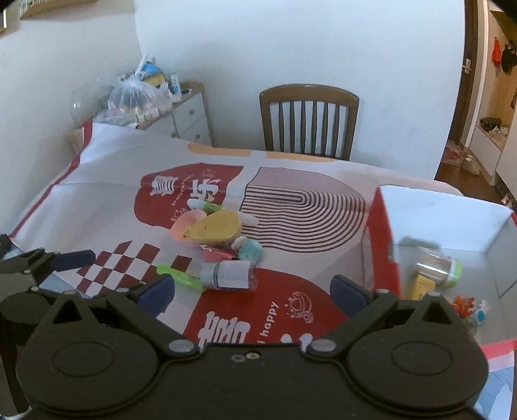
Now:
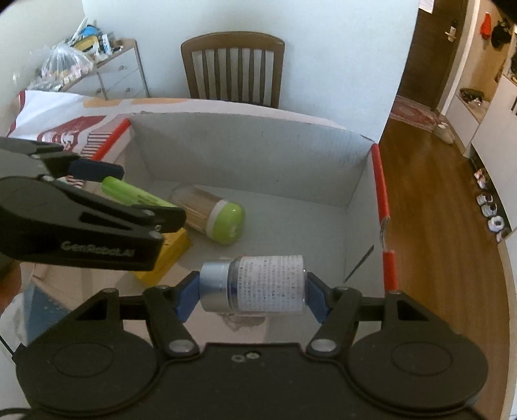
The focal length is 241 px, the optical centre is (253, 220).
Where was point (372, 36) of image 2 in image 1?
[428, 90]
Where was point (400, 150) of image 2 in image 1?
hidden
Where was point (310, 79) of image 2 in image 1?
[376, 132]
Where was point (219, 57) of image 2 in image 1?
[294, 109]
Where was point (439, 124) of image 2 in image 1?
[466, 158]
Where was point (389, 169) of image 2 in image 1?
hidden
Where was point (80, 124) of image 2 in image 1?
[210, 172]
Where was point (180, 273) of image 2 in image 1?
hidden
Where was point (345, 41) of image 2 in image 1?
[407, 96]
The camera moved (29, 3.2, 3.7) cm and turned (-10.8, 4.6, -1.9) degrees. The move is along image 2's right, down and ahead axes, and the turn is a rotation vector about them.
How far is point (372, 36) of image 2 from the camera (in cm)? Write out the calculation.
Same point in image 1: (428, 90)
Lens distortion: too large to triangulate
Estimated depth ~ 66.4 cm
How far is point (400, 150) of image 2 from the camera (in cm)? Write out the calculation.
Same point in image 1: hidden, so can't triangulate
Estimated depth ~ 155.8 cm
